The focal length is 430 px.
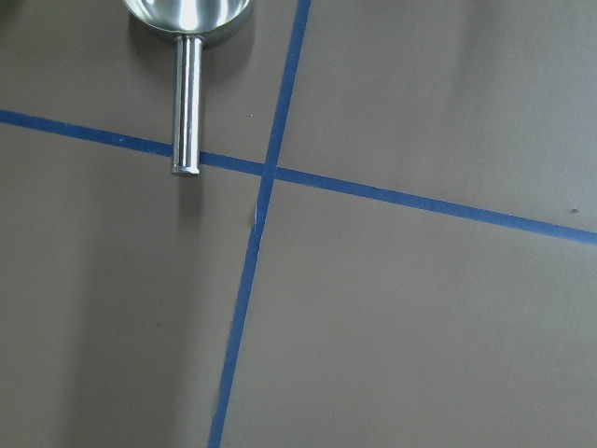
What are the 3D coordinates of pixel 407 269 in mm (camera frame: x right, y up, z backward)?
(89, -38, -355)

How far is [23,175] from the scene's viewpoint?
33.3cm

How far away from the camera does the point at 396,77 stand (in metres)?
0.349

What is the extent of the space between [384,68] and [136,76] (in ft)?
0.644

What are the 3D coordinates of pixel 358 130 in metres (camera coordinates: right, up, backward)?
(0.048, 0.075, -0.349)

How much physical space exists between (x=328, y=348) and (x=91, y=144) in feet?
0.815

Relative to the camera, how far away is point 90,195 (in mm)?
337

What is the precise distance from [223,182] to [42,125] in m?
0.145

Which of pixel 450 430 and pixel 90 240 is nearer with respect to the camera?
pixel 90 240

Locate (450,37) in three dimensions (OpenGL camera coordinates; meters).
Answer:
(0.122, 0.150, -0.351)

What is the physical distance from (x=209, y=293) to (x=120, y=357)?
8.6cm

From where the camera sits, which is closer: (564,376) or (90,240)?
(90,240)

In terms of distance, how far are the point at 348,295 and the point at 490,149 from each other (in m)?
0.168

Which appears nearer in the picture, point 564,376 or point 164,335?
point 164,335

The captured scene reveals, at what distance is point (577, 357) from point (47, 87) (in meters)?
0.487

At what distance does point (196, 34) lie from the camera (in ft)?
0.957

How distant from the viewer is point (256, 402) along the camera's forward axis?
13.83 inches

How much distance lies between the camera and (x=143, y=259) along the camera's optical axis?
341 millimetres

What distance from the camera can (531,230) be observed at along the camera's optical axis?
361mm

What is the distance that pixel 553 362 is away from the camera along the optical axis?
36.7 centimetres

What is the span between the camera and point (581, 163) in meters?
0.362
